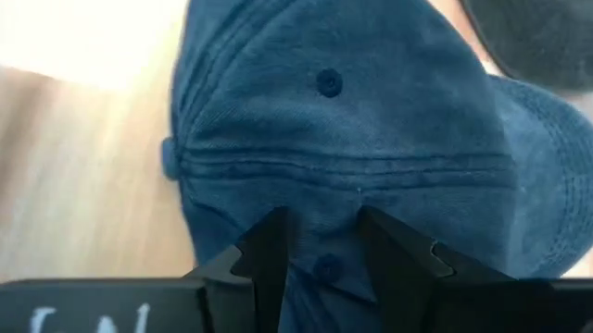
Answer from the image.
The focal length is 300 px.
Is point (447, 106) at a shallower depth than point (181, 16)?

Yes.

When you look at this photo, can you tell me which of the two, point (434, 272) or point (12, 153), is positioned farther away from the camera that took it?

Point (12, 153).

Quick check: how far is point (455, 82) from point (227, 70)? I need it in centimeters.

Roughly 8.2cm.

If I'm looking through this camera, how far away is point (227, 70)? I need it in centimeters.

Roughly 10.3cm.

is point (251, 262) closer than 10cm to the camera

Yes.

distance camera point (455, 82)
I need it in centimeters.

Roughly 10.9cm.

For the log: distance between point (181, 16) and point (12, 153)? I need it in centimeters.

Roughly 9.0cm.

